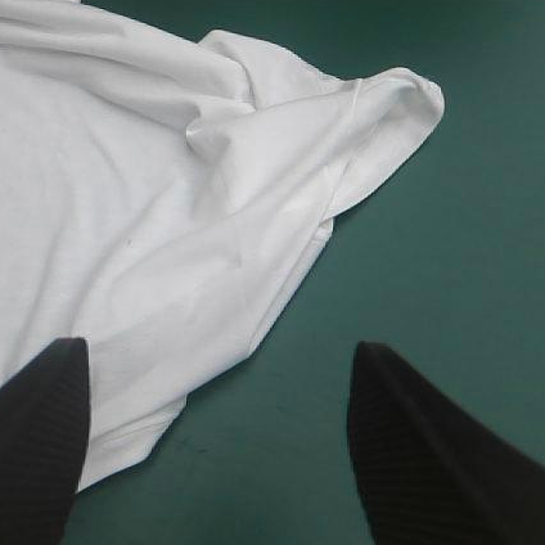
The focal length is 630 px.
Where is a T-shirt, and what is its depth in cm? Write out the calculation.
Position in the image: (36, 167)
Edge pixels: (123, 17), (123, 468)
Size in pixels = 468 − 17 = 451 px
Real size ≈ 35.0 cm
Depth = focal length × real size ÷ size in pixels = 630 × 35.0 ÷ 451 = 48.9 cm
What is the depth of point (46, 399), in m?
0.095
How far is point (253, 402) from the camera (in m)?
0.423
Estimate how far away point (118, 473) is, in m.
0.406
